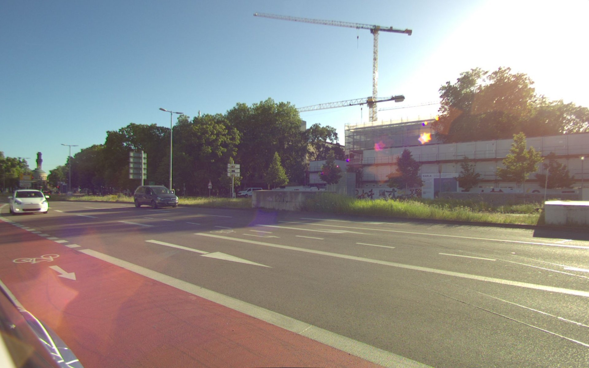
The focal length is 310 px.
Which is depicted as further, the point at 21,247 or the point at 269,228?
the point at 269,228

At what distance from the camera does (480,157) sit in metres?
43.1

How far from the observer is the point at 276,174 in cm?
4095

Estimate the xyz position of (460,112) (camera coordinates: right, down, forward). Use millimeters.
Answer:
(29958, -12026, 53665)

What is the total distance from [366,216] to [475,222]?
13.9ft

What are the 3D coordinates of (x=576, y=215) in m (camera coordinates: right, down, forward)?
(8.88, 0.97, 9.49)

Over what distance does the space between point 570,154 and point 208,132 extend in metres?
56.3

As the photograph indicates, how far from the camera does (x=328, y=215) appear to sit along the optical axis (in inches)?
588

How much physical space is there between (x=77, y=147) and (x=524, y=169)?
2310 inches

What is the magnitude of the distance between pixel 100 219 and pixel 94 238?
23.8ft

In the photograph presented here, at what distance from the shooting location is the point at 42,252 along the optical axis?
7417 mm

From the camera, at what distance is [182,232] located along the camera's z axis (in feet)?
34.1

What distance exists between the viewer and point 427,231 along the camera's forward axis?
974 cm

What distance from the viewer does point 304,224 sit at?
1202 centimetres

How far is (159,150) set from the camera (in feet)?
249

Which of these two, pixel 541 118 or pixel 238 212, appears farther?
pixel 541 118

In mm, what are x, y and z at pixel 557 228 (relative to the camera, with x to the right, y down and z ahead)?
(8340, 1370, 9525)

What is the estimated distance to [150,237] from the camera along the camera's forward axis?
370 inches

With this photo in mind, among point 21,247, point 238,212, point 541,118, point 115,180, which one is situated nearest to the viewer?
point 21,247

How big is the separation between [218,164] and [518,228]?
190 ft

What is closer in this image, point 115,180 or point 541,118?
point 541,118

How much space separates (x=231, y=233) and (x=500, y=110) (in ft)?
192

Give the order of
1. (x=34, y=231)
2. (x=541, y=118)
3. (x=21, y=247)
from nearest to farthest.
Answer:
1. (x=21, y=247)
2. (x=34, y=231)
3. (x=541, y=118)
